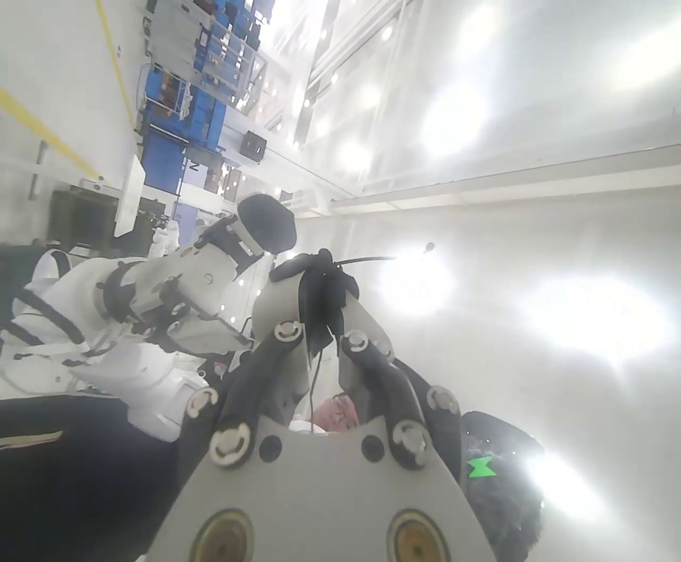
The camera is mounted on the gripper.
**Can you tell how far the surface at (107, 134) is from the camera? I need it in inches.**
120.9 inches.

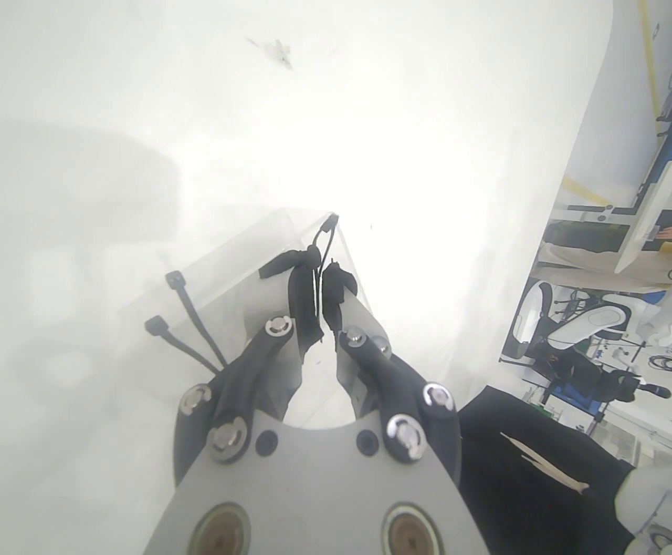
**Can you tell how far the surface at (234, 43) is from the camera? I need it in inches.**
3.9 inches.

